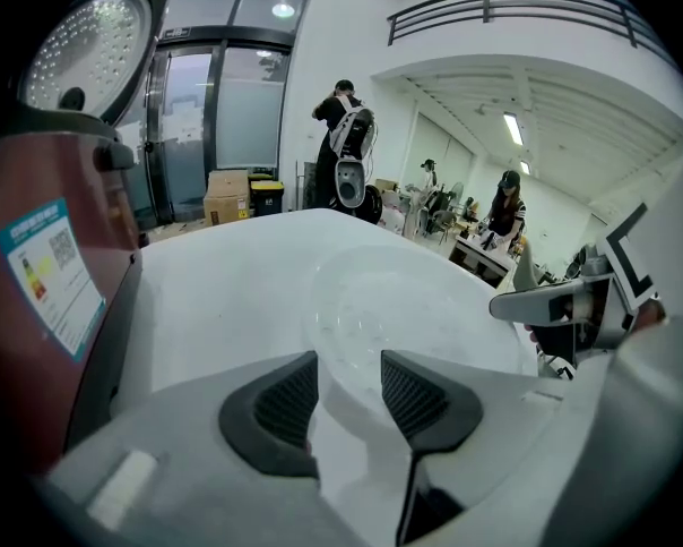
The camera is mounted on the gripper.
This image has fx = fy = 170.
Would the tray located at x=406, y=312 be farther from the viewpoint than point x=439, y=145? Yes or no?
no
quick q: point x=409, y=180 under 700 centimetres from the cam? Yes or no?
yes
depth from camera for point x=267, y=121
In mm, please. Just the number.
1758
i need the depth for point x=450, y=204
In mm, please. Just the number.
3840
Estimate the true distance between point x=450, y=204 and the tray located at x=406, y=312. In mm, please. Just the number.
4993
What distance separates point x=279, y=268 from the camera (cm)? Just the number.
24.8
